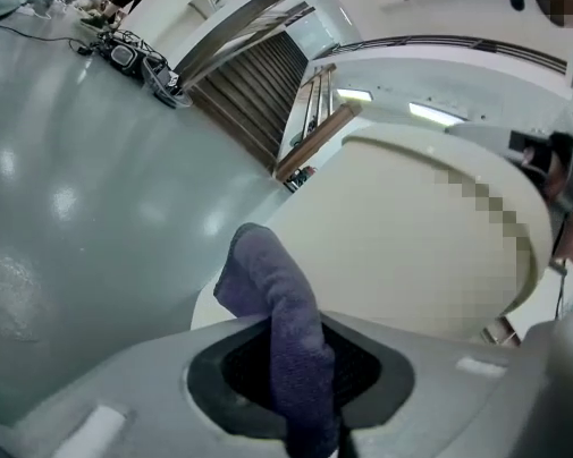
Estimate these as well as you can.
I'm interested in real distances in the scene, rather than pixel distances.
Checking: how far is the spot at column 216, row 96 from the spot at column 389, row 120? Around 3.15 metres
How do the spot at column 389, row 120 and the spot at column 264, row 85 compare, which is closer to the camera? The spot at column 264, row 85
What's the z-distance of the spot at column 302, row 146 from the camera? Around 1.77 metres
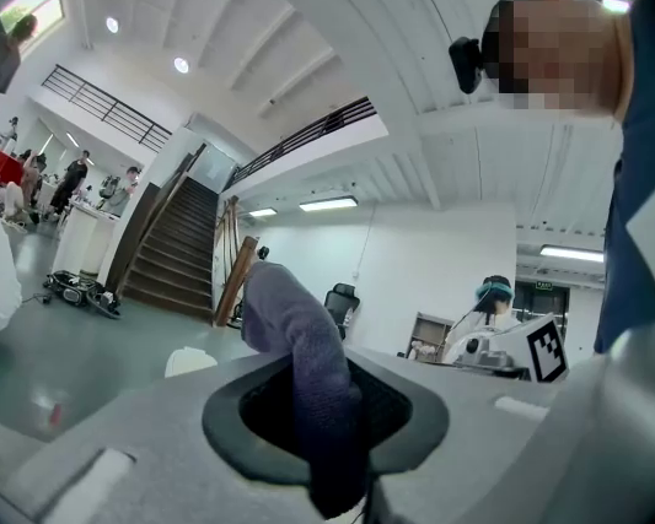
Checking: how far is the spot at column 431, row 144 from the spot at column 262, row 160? Around 4.17 metres
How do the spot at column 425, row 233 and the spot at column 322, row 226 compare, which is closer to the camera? The spot at column 425, row 233
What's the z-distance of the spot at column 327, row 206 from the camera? Around 2.85 metres
